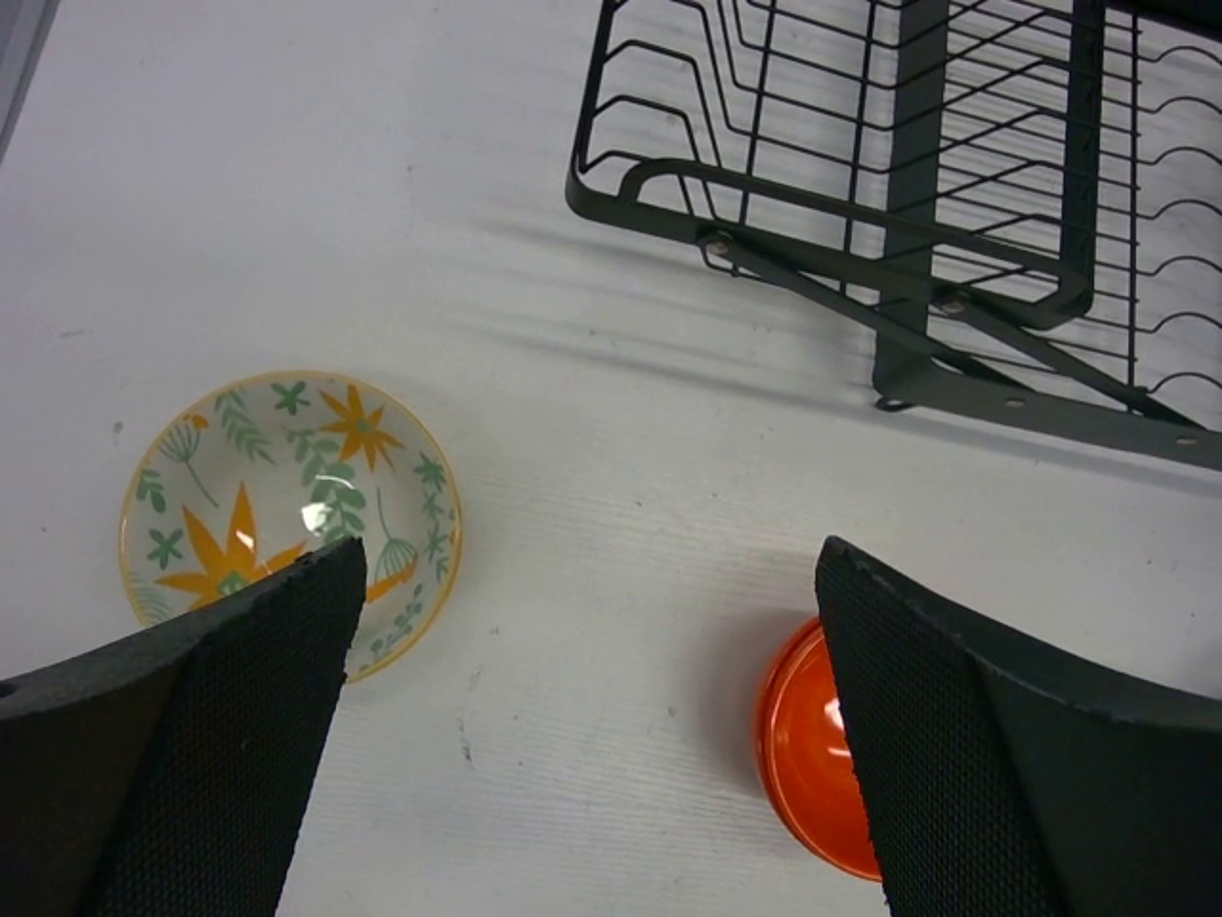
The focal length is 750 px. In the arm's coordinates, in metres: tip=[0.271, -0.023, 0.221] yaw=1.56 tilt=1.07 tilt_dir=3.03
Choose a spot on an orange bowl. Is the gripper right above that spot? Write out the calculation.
Orange bowl: pixel (804, 763)
Spot straight below the gripper: (521, 614)
Error right in the picture ~ 0.123 m
Error up in the picture ~ -0.065 m
Picture right, in the arm's axes = (cos(yaw), sin(yaw)) = (cos(1.56), sin(1.56)) = (0.011, 1.000)
Picture up, in the arm's axes = (-sin(yaw), cos(yaw)) = (-1.000, 0.011)
Move = error right * picture right + error up * picture up = 0.123 * (0.011, 1.000) + (-0.065) * (-1.000, 0.011) = (0.066, 0.122) m
New position = tip + move = (0.271, -0.023) + (0.066, 0.122) = (0.337, 0.099) m
Length of the move = sqrt(0.066**2 + 0.122**2) = 0.139 m
Lined up (within 0.02 m)? 0.139 >= 0.02, so no
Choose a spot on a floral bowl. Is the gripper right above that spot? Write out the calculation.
Floral bowl: pixel (287, 463)
Spot straight below the gripper: (521, 614)
Error right in the picture ~ -0.104 m
Error up in the picture ~ 0.062 m
Picture right, in the arm's axes = (cos(yaw), sin(yaw)) = (cos(1.56), sin(1.56)) = (0.011, 1.000)
Picture up, in the arm's axes = (-sin(yaw), cos(yaw)) = (-1.000, 0.011)
Move = error right * picture right + error up * picture up = -0.104 * (0.011, 1.000) + 0.062 * (-1.000, 0.011) = (-0.063, -0.103) m
New position = tip + move = (0.271, -0.023) + (-0.063, -0.103) = (0.208, -0.126) m
Length of the move = sqrt((-0.063)**2 + (-0.103)**2) = 0.121 m
Lined up (within 0.02 m)? 0.121 >= 0.02, so no
